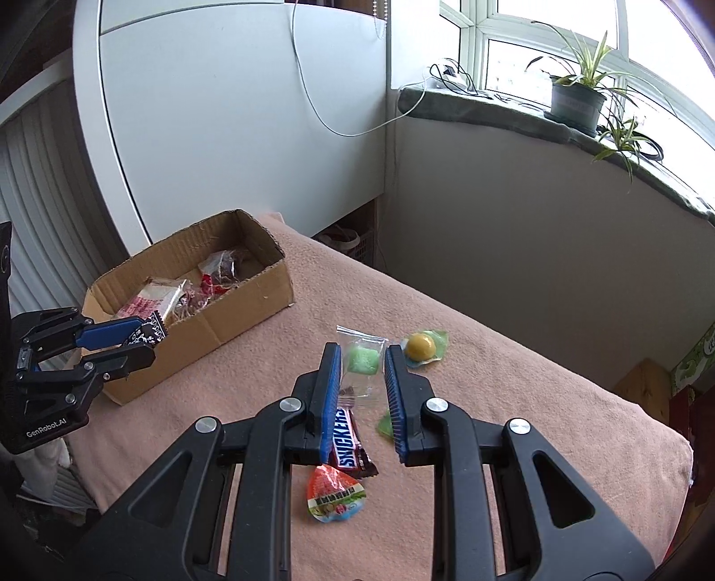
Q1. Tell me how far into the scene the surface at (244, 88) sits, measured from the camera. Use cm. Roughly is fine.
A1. 33 centimeters

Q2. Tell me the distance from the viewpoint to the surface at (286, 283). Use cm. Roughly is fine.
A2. 28 centimeters

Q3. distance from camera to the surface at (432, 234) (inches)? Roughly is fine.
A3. 30 inches

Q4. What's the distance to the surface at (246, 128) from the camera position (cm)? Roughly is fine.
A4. 38 centimeters

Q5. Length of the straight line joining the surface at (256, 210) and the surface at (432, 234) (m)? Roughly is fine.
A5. 0.49 meters

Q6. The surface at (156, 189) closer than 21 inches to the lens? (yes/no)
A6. yes

